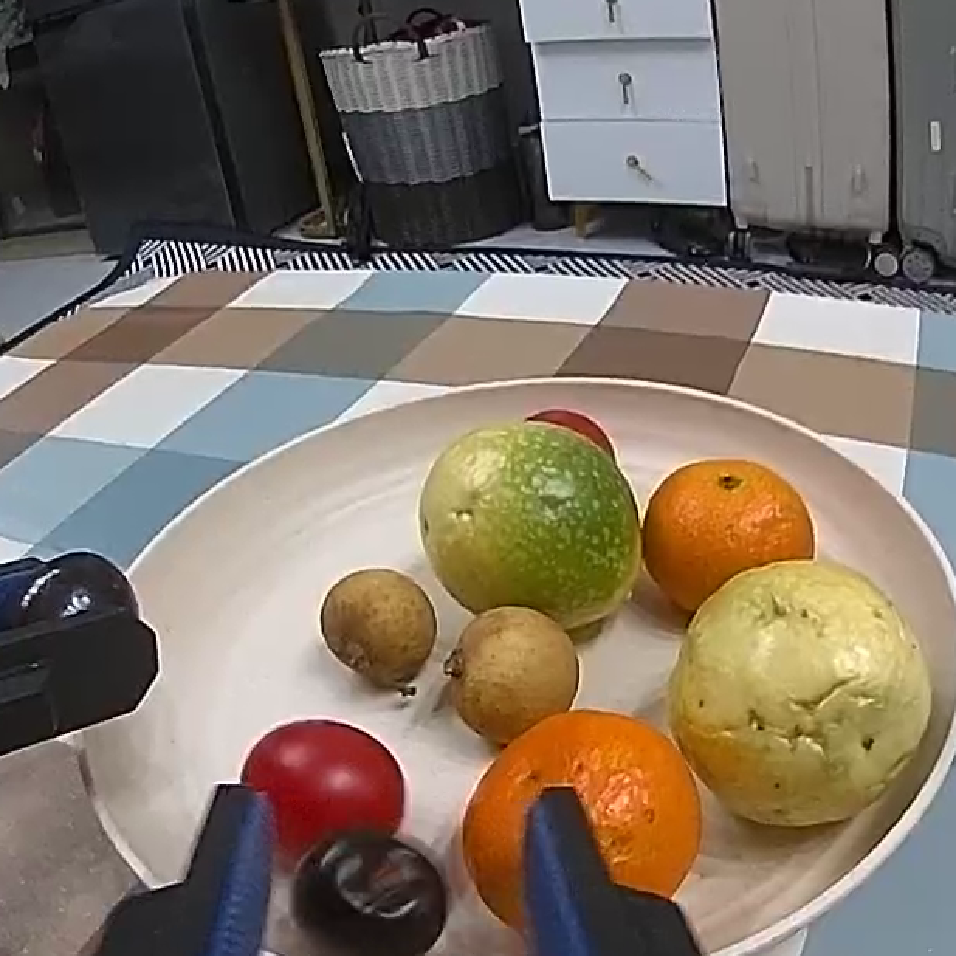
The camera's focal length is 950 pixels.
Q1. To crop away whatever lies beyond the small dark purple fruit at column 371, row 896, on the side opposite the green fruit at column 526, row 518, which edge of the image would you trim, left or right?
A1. Left.

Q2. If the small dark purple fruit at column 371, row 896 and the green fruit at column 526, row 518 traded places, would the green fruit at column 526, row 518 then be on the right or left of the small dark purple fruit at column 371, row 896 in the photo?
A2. Left.

